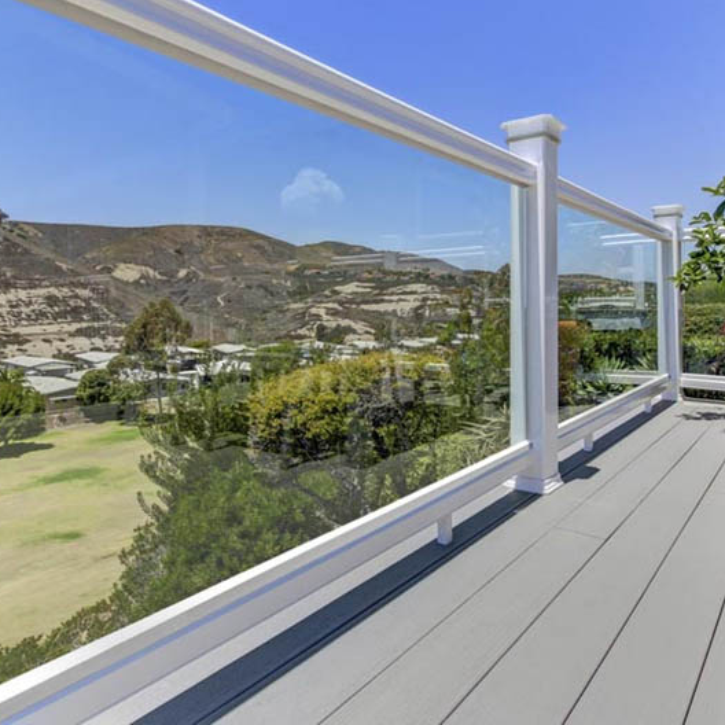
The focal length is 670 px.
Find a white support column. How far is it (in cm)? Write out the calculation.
Location: (537, 300)
Opposite edges: (534, 116), (537, 492)
Apparent size = √((537 - 534)² + (492 - 116)²) = 376 px
Actual size ≈ 116.2 cm
Distance from the camera = focal length × actual size / apparent size = 670 × 116.2 / 376 = 207.1 cm
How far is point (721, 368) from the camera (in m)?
3.362
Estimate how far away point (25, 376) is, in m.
1.070
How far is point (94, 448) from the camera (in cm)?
111.8
